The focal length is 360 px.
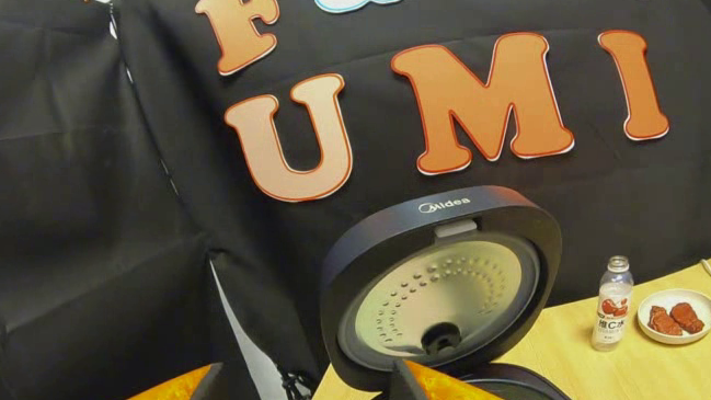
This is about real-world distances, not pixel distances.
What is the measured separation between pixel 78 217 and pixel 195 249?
1.305ft

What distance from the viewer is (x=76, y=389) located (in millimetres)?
410

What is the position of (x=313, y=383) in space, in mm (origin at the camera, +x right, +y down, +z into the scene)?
(-130, 773, 1137)

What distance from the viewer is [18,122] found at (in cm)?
46.5

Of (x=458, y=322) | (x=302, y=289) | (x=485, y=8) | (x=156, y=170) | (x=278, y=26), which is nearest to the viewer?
(x=458, y=322)

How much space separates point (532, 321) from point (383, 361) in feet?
0.549

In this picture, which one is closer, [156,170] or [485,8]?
[485,8]

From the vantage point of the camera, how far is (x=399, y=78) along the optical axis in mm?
716

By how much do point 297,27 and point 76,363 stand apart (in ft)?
3.198

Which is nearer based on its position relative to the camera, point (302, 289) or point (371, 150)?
point (371, 150)

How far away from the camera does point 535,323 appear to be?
2.123ft

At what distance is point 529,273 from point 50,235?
0.788 m

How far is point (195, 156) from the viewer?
921 millimetres

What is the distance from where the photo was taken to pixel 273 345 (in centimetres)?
106.8

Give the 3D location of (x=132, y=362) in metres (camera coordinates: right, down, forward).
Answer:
(-0.477, 0.409, 0.577)

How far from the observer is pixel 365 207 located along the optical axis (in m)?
0.827

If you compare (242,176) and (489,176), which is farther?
(242,176)

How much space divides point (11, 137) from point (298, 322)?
1.027 metres

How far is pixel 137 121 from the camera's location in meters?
0.865

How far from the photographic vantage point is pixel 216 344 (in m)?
0.912

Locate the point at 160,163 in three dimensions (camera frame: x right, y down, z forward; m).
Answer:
(-0.570, -0.128, 0.915)

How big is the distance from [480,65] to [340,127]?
0.354m

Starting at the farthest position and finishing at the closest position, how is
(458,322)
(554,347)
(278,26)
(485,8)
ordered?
(278,26)
(485,8)
(554,347)
(458,322)
